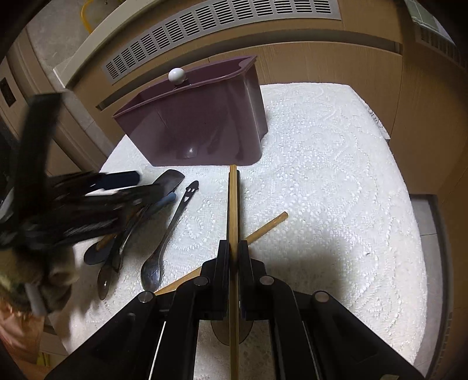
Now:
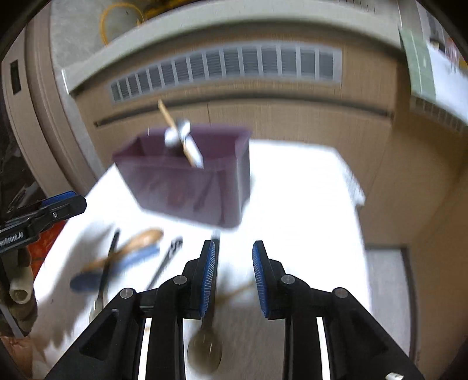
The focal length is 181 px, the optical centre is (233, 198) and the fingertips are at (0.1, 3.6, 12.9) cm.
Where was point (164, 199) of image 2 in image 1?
[175, 151]
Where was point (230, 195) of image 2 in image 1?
[246, 124]
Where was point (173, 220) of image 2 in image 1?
[188, 169]
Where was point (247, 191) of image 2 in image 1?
[265, 126]
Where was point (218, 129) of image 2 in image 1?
[220, 62]
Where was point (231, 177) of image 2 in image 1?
[242, 103]
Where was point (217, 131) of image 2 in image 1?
[219, 64]
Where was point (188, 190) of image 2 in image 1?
[199, 135]
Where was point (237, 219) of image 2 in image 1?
[257, 151]
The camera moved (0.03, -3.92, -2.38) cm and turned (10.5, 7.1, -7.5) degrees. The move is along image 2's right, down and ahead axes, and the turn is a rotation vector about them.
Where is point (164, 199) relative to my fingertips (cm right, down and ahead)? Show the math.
In image 1: (175, 151)
Lens distortion: too large to triangulate
Depth: about 23.6 cm
Right of the camera: about -9.4 cm
Down from the camera: about 0.2 cm
Offset = (right, down, depth) - fingertips = (-9.4, 0.2, 23.6) - (0.1, 3.6, 12.9) = (-9.5, -3.4, 10.7) cm
Between the fingers? no
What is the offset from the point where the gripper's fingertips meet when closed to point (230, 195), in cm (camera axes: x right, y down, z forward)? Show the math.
In image 1: (246, 124)
Lens distortion: too large to triangulate
Depth: about 19.5 cm
Right of the camera = (x - centre x) * depth / focal length = (230 - 233) * 19.5 / 181 = -0.3 cm
Down from the camera = (y - centre y) * depth / focal length = (195 - 198) * 19.5 / 181 = -0.3 cm
Offset = (right, down, depth) - fingertips = (-0.3, -0.3, 19.5) - (0.1, 3.6, 12.9) = (-0.4, -3.9, 6.6) cm
Between the fingers? no
